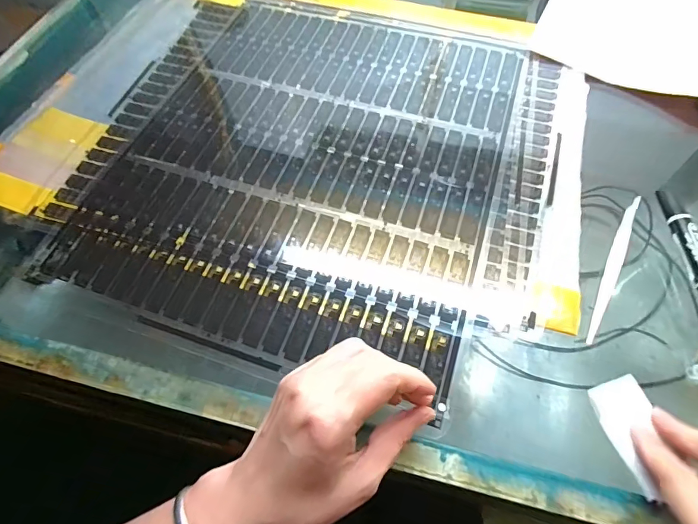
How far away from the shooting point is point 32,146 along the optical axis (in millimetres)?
399

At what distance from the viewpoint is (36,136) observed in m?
0.405

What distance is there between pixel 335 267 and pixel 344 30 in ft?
1.043

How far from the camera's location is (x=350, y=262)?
0.329 meters

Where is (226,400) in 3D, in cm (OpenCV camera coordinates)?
(-8.5, 9.7, 29.3)

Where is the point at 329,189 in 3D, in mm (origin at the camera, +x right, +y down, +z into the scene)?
(-17, -66, 366)

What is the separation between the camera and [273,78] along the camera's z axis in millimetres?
441

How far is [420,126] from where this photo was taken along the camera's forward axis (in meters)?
0.400

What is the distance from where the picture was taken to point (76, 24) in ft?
1.750

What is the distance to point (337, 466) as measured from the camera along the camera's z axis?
0.206 m

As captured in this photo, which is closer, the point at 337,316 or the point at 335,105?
the point at 337,316

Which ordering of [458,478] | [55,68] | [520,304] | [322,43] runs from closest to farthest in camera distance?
[458,478]
[520,304]
[322,43]
[55,68]

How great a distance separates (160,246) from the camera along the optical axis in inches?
13.54

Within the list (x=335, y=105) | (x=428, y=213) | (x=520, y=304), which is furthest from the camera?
(x=335, y=105)

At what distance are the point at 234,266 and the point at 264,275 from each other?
0.026m

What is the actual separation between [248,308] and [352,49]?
327 mm

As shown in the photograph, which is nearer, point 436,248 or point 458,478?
point 458,478

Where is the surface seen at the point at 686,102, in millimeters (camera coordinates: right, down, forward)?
(357, -169, 419)

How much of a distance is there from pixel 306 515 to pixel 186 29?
0.519 metres

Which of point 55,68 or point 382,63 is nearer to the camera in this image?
point 382,63

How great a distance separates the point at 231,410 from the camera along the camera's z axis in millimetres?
290

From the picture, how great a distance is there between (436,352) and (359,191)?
15.5cm

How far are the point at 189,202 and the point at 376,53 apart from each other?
270mm
